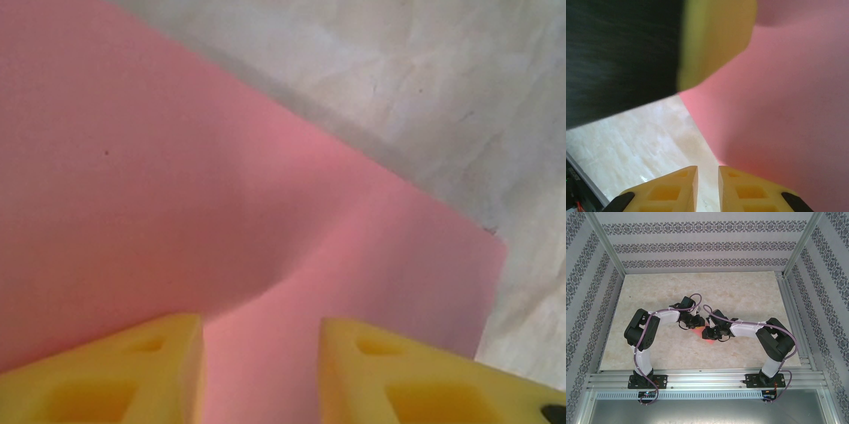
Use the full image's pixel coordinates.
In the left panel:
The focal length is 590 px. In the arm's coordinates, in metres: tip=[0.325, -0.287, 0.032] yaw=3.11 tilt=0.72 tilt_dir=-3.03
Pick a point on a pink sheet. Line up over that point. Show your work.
Pink sheet: pixel (13, 154)
Spot straight below the gripper: (209, 300)
Gap right in the image ≈ -0.028 m
Gap up in the image ≈ 0.036 m
Image right, in the arm's axes = (cos(yaw), sin(yaw)) = (cos(3.11), sin(3.11)) = (-1.000, 0.032)
Image up, in the arm's axes = (-sin(yaw), cos(yaw)) = (-0.032, -1.000)
Move = gap right · image right + gap up · image up = -0.028 · (-1.000, 0.032) + 0.036 · (-0.032, -1.000) = (0.027, -0.037) m
Target = tip + move = (0.325, -0.287) + (0.027, -0.037) = (0.352, -0.324) m
Distance to move = √(0.027² + (-0.037)²) = 0.046 m
Lined up already (within 0.02 m)? 0.046 ≥ 0.02, so no
